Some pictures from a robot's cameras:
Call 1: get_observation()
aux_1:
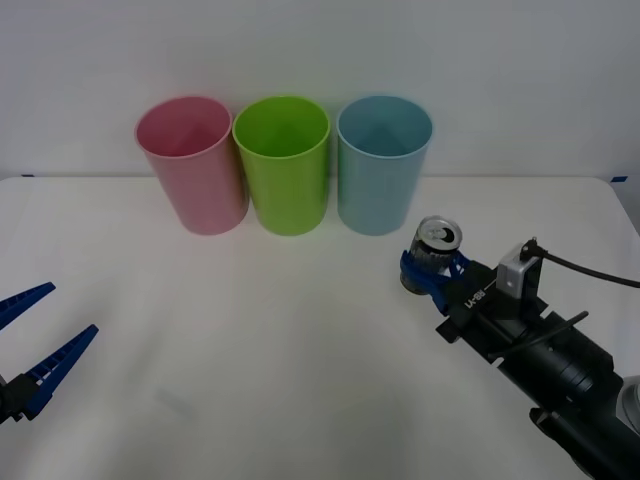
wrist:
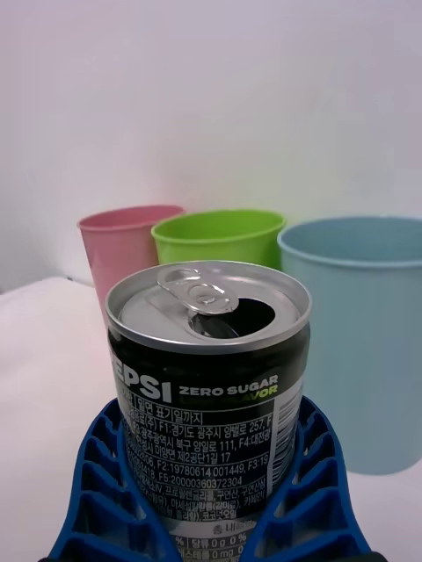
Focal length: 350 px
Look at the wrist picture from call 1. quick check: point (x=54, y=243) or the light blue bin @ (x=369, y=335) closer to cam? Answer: The light blue bin @ (x=369, y=335)
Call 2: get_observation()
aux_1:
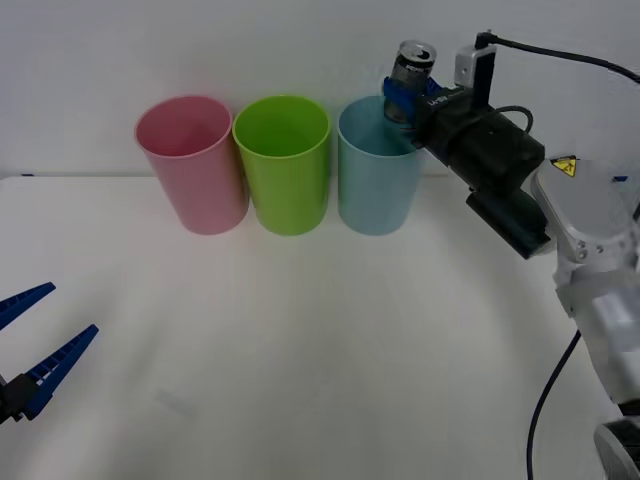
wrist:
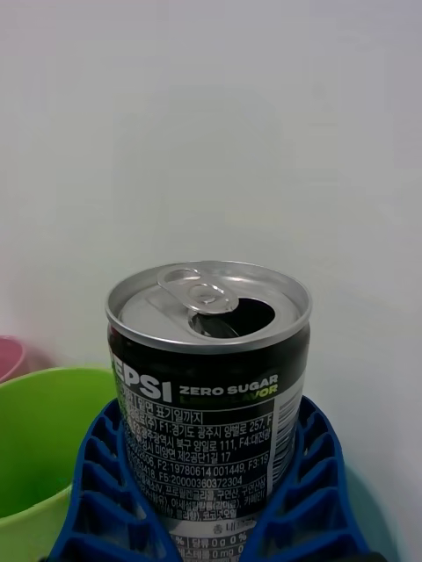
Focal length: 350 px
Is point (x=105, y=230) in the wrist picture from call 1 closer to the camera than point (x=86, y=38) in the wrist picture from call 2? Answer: No
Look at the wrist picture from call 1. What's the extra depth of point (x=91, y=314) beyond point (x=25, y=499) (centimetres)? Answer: Approximately 40.8 centimeters
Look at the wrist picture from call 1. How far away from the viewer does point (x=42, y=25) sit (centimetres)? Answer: Approximately 62.3 centimeters
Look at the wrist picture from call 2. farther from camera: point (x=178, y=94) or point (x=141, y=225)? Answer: Point (x=141, y=225)
